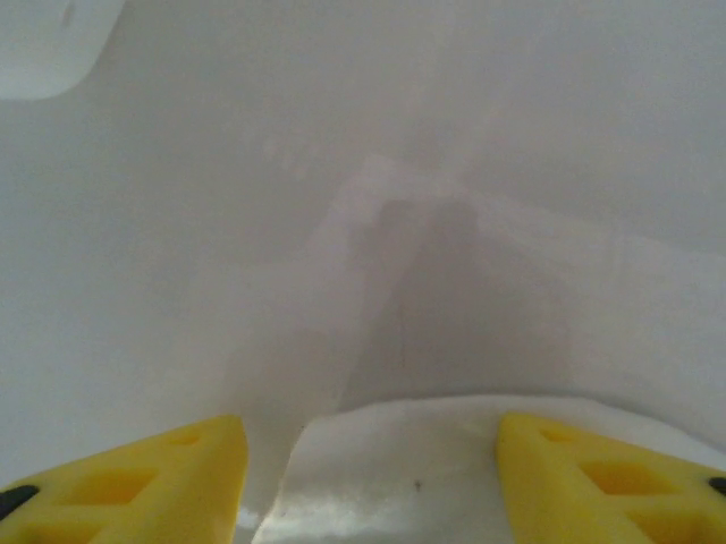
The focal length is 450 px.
[request] Give the 3D distance separating the t-shirt near (x=431, y=465) and the spot at (x=368, y=188). Use mm.
[reply] 61
[request] how far the spot at (x=160, y=389) from the spot at (x=382, y=427)
Use mm.
[reply] 52
[request] How far does the camera sit from the spot at (x=160, y=389)? Use mm.
[reply] 102
[request] So how far away from us is the t-shirt near (x=431, y=465) in this picture? Use mm.
[reply] 95
[request] How far is the spot at (x=260, y=492) from me, looking through this camera? Use mm.
[reply] 101
[request] Can you tell how far the spot at (x=18, y=401) is from the camera? Use mm.
[reply] 106
